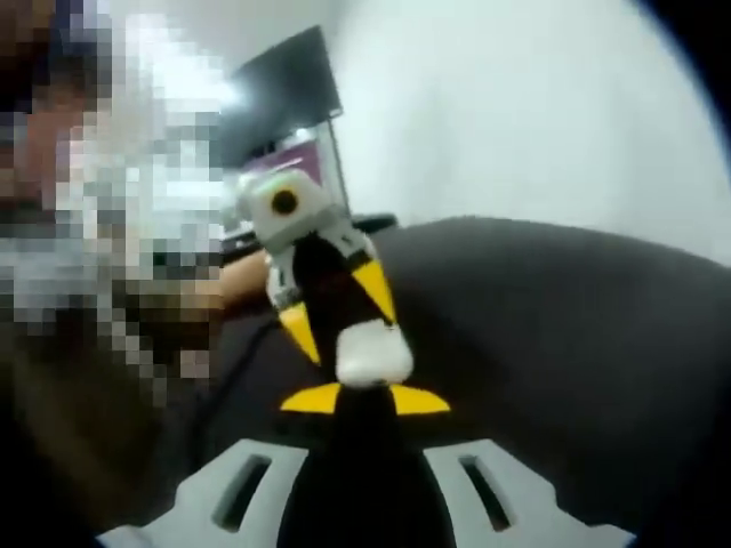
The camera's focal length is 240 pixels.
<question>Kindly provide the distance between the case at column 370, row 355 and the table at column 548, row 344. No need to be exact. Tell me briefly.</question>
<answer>About 5 in apart.</answer>
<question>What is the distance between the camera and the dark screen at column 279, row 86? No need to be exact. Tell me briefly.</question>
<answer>The dark screen at column 279, row 86 sits about 23 in away.</answer>
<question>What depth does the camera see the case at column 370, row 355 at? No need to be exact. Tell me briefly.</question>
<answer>5 in from the camera.</answer>
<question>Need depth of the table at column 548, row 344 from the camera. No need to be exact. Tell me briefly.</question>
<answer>Approximately 5 in.</answer>
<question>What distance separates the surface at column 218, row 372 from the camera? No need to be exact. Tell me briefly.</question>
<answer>The camera is 7 in from the surface at column 218, row 372.</answer>
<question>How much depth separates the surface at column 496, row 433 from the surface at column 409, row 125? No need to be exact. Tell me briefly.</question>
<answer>30 in more distance.</answer>
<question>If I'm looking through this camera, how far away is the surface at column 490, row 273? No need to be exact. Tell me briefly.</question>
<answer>The depth is 10 in.</answer>
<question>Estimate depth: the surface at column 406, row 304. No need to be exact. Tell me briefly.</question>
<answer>About 9 in.</answer>
